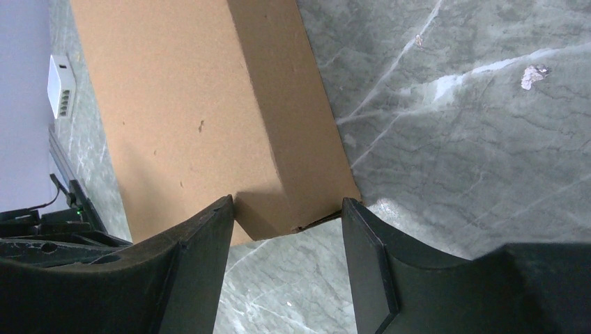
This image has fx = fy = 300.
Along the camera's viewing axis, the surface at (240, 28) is 0.137 m out.
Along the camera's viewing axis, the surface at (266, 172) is 0.132 m out.
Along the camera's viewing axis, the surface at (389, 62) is 0.152 m out.
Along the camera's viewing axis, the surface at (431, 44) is 0.138 m out.
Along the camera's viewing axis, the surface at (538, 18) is 0.112 m out.
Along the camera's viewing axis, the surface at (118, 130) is 0.231 m out.
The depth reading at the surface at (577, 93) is 0.108 m.
